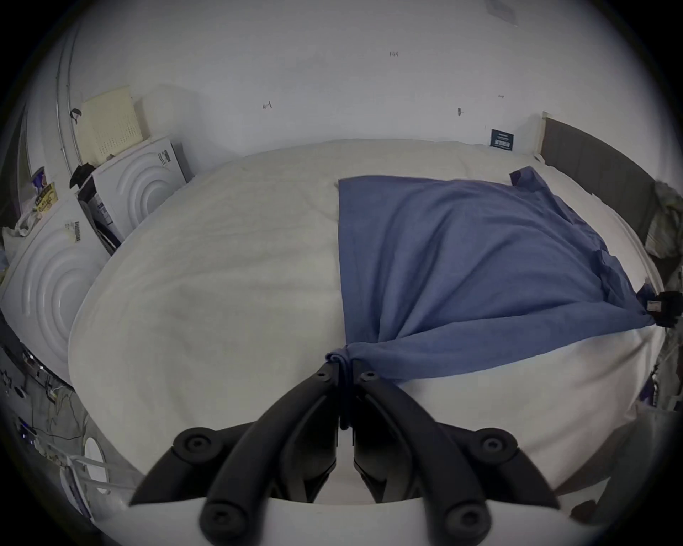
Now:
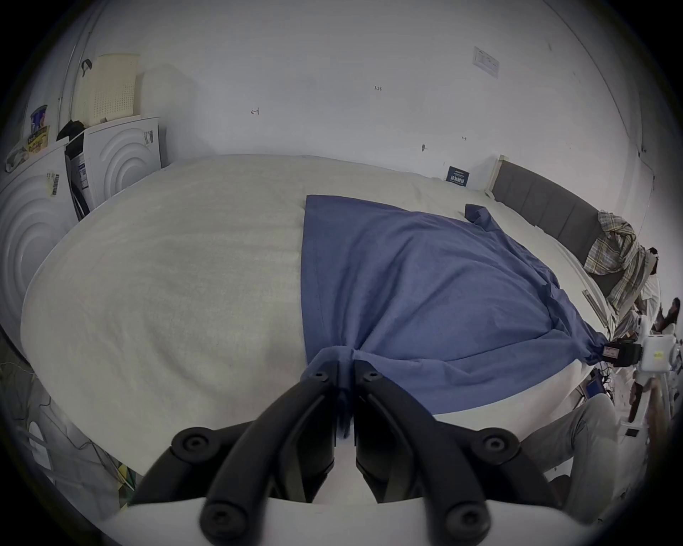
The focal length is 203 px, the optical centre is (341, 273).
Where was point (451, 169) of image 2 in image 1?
[494, 132]
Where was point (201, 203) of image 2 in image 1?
[216, 227]
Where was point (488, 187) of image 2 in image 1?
[535, 149]
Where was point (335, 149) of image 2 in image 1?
[363, 128]
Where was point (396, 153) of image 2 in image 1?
[431, 121]
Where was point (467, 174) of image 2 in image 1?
[512, 137]
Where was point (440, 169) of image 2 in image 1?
[481, 134]
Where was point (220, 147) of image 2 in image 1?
[240, 149]
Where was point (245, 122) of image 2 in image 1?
[260, 119]
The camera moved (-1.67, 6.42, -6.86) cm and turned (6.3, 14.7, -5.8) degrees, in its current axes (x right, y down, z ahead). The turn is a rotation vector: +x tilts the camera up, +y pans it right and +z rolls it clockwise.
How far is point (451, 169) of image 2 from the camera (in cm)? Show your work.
Match in image 1: (494, 132)
Lens distortion: too large to triangulate
Depth ≈ 107.7 cm
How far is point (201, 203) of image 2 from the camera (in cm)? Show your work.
Match in image 1: (216, 227)
Lens distortion: too large to triangulate
Depth ≈ 34.4 cm
